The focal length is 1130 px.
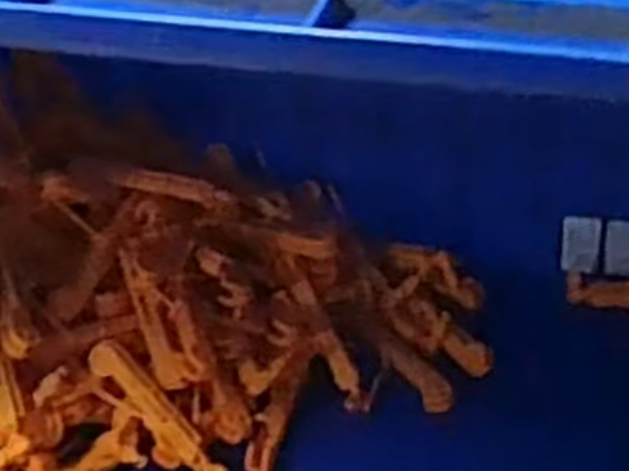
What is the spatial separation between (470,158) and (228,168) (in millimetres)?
152

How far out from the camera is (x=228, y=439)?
62.4cm

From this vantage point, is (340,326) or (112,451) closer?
(112,451)

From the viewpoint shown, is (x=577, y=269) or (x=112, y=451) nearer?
(x=112, y=451)

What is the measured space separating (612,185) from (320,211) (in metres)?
0.186

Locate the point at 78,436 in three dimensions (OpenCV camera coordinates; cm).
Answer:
(-12.7, 11.0, 63.9)

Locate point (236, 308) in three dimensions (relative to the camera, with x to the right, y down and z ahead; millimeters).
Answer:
(-43, 41, 642)

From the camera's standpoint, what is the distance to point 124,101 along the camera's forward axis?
0.715 m

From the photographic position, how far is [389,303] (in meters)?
0.692

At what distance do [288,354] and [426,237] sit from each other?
0.473 feet

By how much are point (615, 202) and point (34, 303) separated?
1.153ft

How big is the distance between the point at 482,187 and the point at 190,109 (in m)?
0.189

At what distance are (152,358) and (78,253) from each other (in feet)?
0.270

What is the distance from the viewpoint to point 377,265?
71.9cm

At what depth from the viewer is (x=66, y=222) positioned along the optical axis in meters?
0.674

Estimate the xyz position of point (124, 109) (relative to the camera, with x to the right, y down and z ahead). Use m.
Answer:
(-0.115, -0.078, 0.716)

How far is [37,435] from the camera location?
2.021 ft

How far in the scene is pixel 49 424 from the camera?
621 mm

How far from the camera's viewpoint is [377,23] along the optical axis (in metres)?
0.358

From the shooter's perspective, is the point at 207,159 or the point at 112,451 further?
the point at 207,159

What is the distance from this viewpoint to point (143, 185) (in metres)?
0.680
